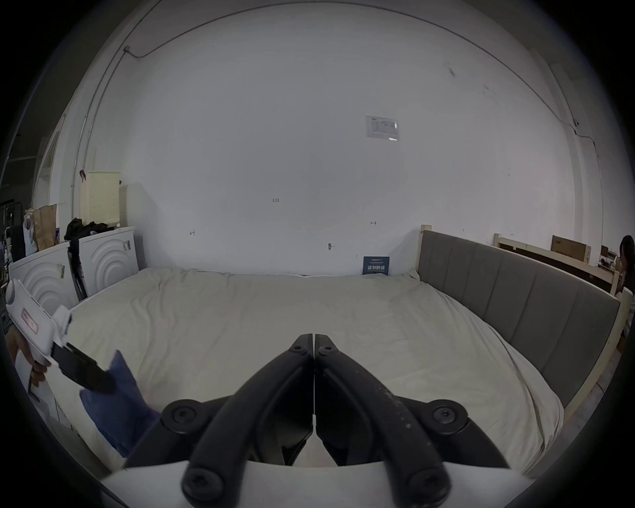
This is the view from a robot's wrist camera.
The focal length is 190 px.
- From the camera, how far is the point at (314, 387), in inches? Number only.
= 3
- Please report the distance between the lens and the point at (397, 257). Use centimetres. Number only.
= 118
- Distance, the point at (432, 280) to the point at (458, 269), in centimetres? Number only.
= 22
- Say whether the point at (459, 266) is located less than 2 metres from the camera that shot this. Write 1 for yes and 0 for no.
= 1
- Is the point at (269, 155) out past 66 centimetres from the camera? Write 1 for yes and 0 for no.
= 1
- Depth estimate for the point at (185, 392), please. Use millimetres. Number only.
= 288
